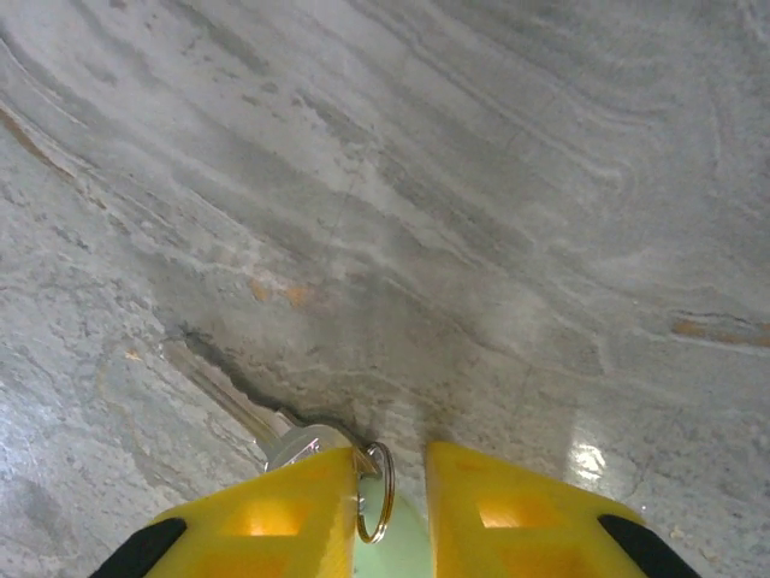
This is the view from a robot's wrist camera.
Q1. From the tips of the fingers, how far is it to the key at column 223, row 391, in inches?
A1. approximately 1.5 in

